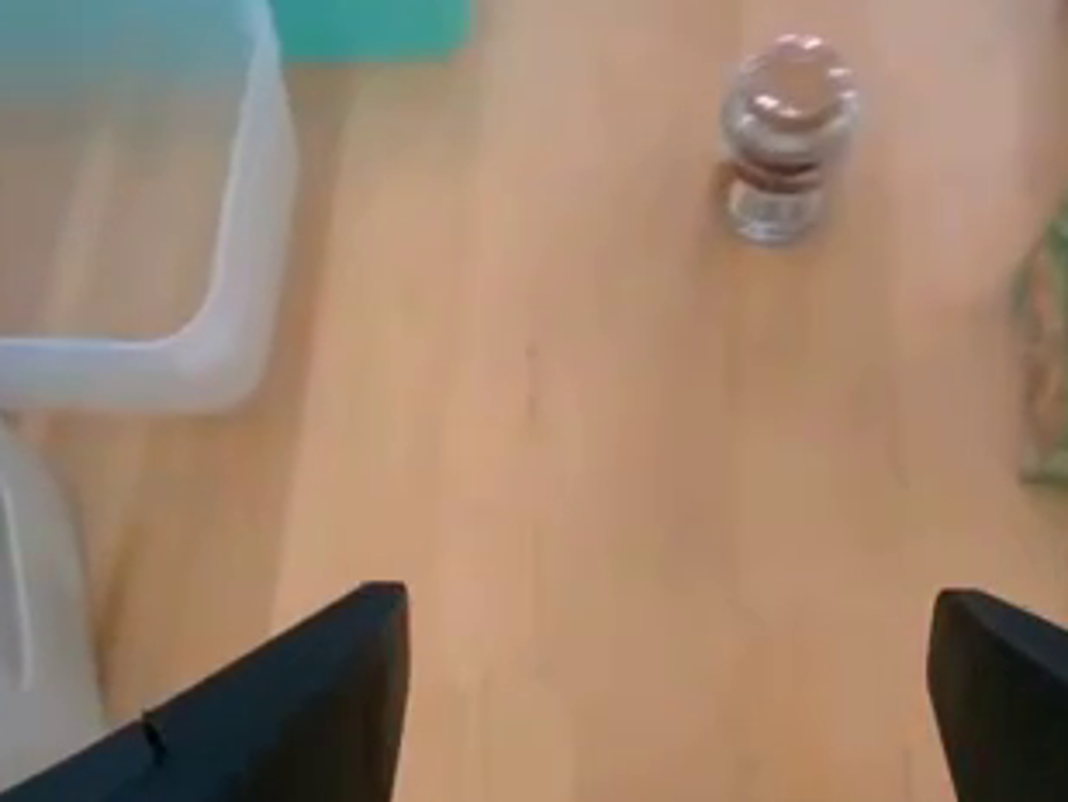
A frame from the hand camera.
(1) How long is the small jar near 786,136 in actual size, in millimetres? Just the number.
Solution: 65
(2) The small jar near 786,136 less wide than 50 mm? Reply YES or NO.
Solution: YES
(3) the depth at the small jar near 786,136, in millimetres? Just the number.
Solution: 325
